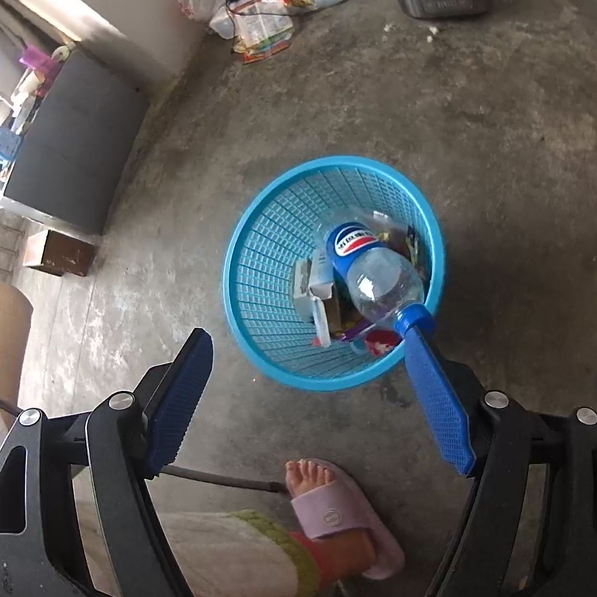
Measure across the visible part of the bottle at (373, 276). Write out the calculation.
True span ≈ 6.5 cm
Edges: (348, 290), (406, 259)
Span in the image = √((406 − 348)² + (290 − 259)²) = 66 px
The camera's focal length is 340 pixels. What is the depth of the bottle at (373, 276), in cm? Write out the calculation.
Depth = focal length × true span ÷ span in the image = 340 × 6.5 ÷ 66 = 33.5 cm
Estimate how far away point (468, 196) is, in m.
0.495
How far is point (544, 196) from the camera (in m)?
0.435
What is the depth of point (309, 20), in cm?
81.3
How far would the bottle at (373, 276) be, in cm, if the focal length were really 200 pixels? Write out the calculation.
Depth = focal length × true span ÷ span in the image = 200 × 6.5 ÷ 66 = 19.7 cm
